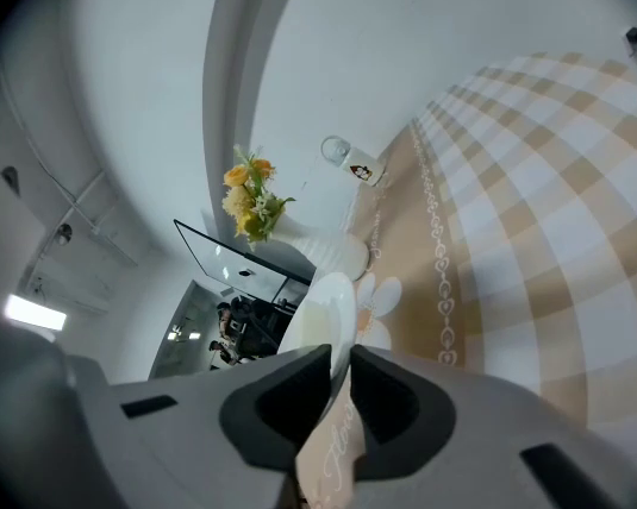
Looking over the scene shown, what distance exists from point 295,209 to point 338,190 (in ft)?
1.124

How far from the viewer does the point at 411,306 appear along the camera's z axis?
0.638ft

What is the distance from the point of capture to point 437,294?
16.4 cm

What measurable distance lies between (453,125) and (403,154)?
206 millimetres

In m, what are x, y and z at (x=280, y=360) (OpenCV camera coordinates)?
(-0.020, 0.053, 0.082)

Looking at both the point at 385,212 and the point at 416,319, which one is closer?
the point at 416,319

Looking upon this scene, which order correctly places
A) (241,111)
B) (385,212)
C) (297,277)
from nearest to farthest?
(385,212)
(241,111)
(297,277)

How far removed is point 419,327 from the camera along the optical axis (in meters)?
0.167

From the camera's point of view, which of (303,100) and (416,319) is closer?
(416,319)

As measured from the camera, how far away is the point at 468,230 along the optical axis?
0.153m

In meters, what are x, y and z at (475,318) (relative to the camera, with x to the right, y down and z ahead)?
(0.131, 0.054, 0.111)

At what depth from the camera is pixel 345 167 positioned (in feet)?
1.802

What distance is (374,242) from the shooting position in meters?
0.383

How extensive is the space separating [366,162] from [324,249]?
0.371 meters

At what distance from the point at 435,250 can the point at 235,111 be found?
1013 mm

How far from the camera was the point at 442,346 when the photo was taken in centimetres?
13.0

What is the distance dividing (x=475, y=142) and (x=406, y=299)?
9.76 inches

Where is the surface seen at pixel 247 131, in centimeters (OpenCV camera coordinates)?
(-37.2, -61.8, 78.1)

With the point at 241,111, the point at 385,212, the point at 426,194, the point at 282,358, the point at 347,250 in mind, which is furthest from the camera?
the point at 241,111

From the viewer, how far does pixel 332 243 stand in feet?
1.103

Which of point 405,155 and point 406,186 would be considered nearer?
point 406,186

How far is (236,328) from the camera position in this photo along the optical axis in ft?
5.090

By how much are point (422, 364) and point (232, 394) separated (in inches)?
3.26
